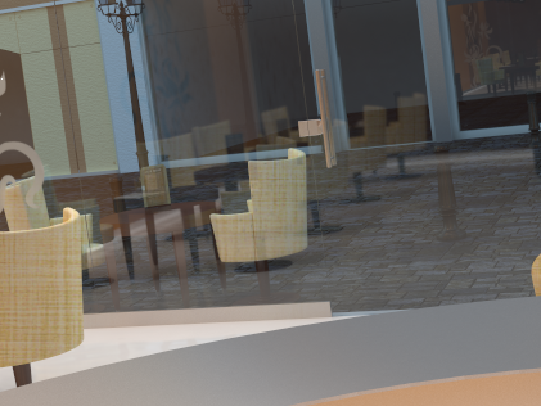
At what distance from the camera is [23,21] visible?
759 cm

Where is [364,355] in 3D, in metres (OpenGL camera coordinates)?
(0.17, -0.27, -2.03)

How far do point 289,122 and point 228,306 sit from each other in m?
1.28

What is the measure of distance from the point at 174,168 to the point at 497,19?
2.27 meters

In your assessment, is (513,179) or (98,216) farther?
(98,216)

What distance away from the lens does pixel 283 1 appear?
6985 mm

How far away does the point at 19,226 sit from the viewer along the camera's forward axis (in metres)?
7.84

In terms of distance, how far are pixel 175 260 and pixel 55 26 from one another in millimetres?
1739

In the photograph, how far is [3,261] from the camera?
17.7 feet

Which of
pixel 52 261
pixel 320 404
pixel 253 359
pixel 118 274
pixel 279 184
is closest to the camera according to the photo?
pixel 320 404

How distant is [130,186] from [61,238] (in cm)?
198

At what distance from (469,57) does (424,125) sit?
485mm

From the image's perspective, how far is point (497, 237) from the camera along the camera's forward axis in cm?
679

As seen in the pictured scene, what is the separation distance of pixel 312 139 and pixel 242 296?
114 centimetres

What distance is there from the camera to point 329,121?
23.0 ft

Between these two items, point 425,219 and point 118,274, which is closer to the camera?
point 425,219

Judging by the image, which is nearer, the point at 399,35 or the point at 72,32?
the point at 399,35

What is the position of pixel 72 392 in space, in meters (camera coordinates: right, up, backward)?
(-0.35, -0.34, -2.04)

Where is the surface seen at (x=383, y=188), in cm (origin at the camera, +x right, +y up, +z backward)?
(69, 9, -697)

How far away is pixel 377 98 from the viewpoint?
271 inches

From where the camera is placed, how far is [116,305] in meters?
7.70

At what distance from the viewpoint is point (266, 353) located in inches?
83.8

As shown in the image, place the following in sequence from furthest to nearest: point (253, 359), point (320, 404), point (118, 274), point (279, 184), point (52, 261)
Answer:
point (118, 274)
point (279, 184)
point (52, 261)
point (253, 359)
point (320, 404)
